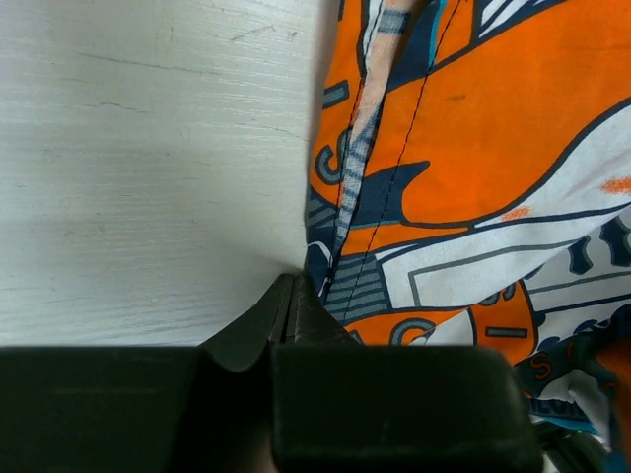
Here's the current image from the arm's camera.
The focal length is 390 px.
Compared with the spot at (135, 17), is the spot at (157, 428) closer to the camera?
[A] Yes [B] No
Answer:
[A]
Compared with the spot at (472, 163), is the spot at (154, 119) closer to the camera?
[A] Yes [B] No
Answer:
[A]
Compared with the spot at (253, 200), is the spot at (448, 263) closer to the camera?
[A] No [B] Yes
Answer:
[A]
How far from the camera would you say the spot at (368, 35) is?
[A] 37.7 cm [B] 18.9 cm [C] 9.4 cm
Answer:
[C]
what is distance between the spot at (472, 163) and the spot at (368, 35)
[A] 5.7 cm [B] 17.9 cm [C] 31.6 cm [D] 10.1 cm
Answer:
[A]
